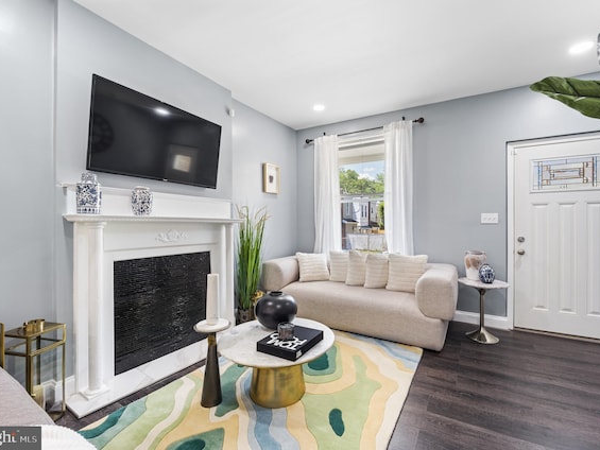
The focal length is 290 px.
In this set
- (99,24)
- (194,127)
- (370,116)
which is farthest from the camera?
(370,116)

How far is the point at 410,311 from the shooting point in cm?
260

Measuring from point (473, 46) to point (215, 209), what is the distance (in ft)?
8.76

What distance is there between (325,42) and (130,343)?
274cm

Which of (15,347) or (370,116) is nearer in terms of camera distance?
(15,347)

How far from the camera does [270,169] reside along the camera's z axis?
12.6 feet

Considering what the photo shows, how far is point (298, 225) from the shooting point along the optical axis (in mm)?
4404

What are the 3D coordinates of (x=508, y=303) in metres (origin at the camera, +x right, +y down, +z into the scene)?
(2.22, 0.83, 3.03)

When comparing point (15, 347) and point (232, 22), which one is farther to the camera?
point (232, 22)

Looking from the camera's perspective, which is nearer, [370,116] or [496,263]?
[496,263]

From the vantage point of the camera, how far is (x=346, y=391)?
6.34ft

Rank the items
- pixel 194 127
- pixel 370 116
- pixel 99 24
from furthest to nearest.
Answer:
pixel 370 116, pixel 194 127, pixel 99 24

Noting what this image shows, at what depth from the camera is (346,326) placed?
2919 millimetres

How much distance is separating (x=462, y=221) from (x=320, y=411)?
2.58 m

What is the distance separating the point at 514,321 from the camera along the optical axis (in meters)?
3.02

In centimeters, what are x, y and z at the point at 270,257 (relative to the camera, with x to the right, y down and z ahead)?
(-39, 43, 389)

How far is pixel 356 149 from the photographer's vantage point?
399 centimetres

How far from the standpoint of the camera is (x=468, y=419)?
1.64m

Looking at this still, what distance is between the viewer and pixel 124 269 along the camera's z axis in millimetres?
2149

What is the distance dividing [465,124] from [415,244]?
1.48 meters

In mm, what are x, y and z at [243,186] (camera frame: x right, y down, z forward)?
(-668, -463, 3501)

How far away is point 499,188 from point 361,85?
1.84 m

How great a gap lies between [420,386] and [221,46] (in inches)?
117
